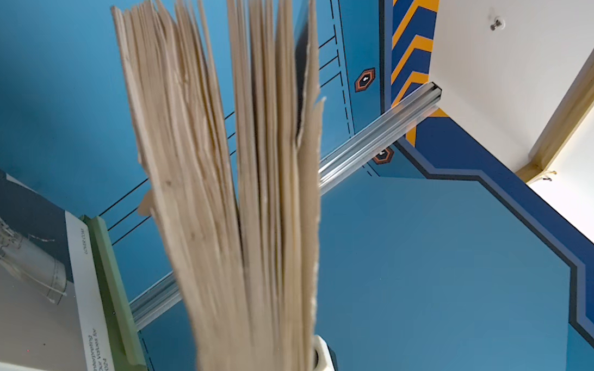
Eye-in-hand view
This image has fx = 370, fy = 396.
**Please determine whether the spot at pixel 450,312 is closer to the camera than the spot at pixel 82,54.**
no

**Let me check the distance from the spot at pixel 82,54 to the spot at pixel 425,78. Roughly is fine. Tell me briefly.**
Around 0.64m.

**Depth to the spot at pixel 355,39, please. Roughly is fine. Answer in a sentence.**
The camera is 0.60m from the spot at pixel 355,39.

